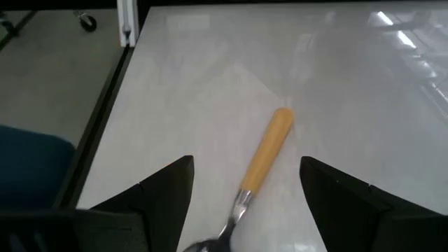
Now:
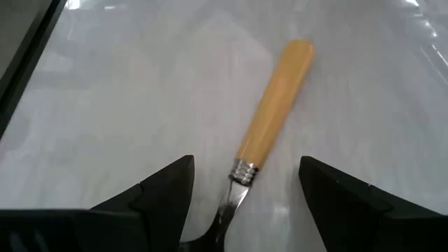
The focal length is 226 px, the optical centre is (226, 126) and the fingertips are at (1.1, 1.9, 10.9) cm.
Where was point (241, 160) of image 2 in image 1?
[242, 190]
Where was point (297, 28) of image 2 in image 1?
[290, 97]
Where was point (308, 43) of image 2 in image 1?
[290, 110]
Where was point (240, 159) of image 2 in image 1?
[241, 189]
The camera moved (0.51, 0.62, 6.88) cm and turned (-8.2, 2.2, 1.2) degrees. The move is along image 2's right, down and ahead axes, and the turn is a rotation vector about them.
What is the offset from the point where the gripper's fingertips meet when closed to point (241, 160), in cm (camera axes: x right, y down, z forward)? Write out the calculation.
Same point in image 1: (242, 190)
Lens distortion: small
Without the rotation = (242, 190) rotated by (8.2, -2.2, -1.2) degrees = (234, 156)
Parallax in x = 234 - 241 = -7 px, too small to triangulate
Depth by eye ≈ 10.8 cm
Right of the camera = (x - centre x) * depth / focal length = (241 - 226) * 10.8 / 226 = 0.7 cm
Down from the camera = (y - centre y) * depth / focal length = (160 - 126) * 10.8 / 226 = 1.6 cm
From the fingertips = (right, down, depth) - fingertips = (0.7, 1.6, 10.8) - (1.1, 1.9, 10.9) = (-0.4, -0.3, -0.1) cm
Between the fingers? yes
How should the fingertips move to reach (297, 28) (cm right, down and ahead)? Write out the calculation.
Same point in image 1: (290, 97)
Lens distortion: small
Without the rotation = (290, 97) rotated by (8.2, -2.2, -1.2) degrees = (281, 62)
Parallax in y = 62 - 28 = 34 px
Pixels from centre = 62 - 126 = -64 px
Depth = (focal length * move down - pixels from centre * move ahead) / parallax = (226 * 0.62 - (-64) * 6.88) / 34 = (140.12 - (-440.32)) / 34 = 580.44 / 34 = 17.1 cm
Right of the camera = (x - centre x) * depth / focal length = (297 - 226) * 17.1 / 226 = 5.4 cm
Down from the camera = (y - centre y) * depth / focal length = (28 - 126) * 17.1 / 226 = -7.4 cm
From the fingertips = (right, down, depth) - fingertips = (5.4, -7.4, 17.1) - (1.1, 1.9, 10.9) = (4.3, -9.3, 6.2) cm
Between the fingers? no
